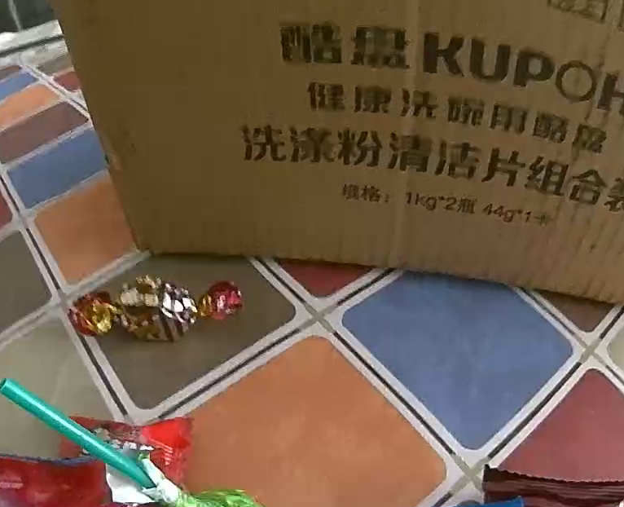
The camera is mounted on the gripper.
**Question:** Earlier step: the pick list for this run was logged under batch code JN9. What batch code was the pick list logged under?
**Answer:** The pick list was logged under batch code JN9.

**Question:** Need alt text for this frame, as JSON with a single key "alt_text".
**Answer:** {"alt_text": "Printed carton standing on a colorful diamond-patterned surface with wrapped sweets in front of it"}

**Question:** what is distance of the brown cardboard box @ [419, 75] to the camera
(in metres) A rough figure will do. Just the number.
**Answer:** 0.13

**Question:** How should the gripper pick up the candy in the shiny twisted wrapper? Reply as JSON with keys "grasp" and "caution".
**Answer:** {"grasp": "close gently around the thick middle part from above", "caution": "avoid pulling on the twisted ends, the wrapper could come undone"}

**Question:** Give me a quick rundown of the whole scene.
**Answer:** A cardboard box with dark Chinese text and the letters KUPOH stands on a surface patterned with blue, orange, red and grey diamonds. A shiny twist-wrapped candy lies in front of it. More bright wrappers and a green stick are along the bottom edge.

